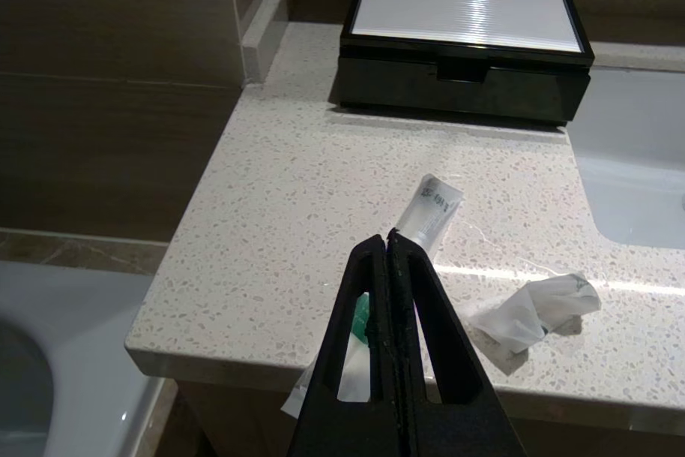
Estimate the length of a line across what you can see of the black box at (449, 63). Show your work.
Actual size ≈ 21.1 cm
Opposite edges: (338, 63), (593, 63)
Size in the image = 593 − 338 = 255 px
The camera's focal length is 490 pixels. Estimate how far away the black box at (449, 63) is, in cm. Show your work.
Depth = focal length × actual size / size in the image = 490 × 21.1 / 255 = 40.5 cm
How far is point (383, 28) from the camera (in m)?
0.42
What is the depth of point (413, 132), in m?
0.44
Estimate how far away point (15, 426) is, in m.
0.88
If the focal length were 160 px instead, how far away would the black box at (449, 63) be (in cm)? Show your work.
Depth = focal length × actual size / size in the image = 160 × 21.1 / 255 = 13.2 cm
